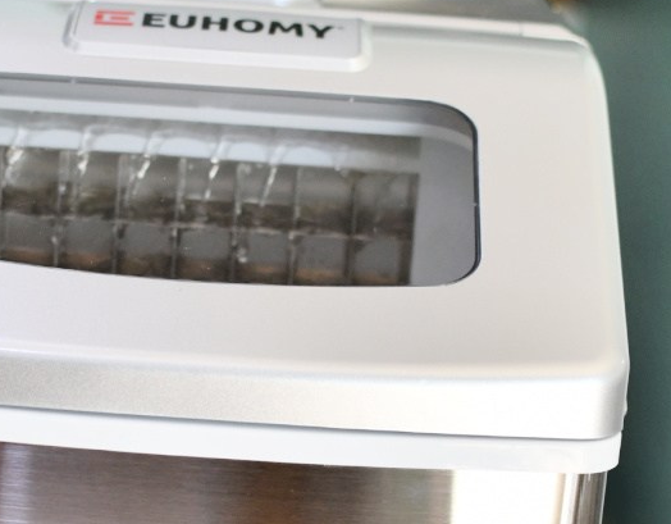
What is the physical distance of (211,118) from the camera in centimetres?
67

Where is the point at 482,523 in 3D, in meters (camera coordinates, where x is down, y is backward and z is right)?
(0.09, -0.55, 0.05)

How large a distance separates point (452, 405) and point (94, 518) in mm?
132

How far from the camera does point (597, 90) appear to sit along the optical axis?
64cm

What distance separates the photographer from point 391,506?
54 centimetres

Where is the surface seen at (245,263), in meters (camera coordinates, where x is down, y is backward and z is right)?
(0.00, -0.69, -0.04)

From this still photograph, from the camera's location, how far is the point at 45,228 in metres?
0.69

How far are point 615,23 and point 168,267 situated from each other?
88.7 inches

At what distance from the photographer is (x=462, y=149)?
0.65 m

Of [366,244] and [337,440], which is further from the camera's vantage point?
[366,244]

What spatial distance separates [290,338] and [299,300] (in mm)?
20

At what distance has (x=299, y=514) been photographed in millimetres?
545

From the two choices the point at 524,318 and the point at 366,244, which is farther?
the point at 366,244

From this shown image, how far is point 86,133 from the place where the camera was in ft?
2.23

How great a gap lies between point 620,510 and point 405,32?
210 centimetres

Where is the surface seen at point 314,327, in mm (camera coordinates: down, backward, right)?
(23, -541, -7)

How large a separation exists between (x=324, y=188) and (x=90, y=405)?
0.67 ft

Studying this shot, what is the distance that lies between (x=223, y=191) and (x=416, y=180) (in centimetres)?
9

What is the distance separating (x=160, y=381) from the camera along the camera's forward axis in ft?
1.72

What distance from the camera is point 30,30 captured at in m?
0.64
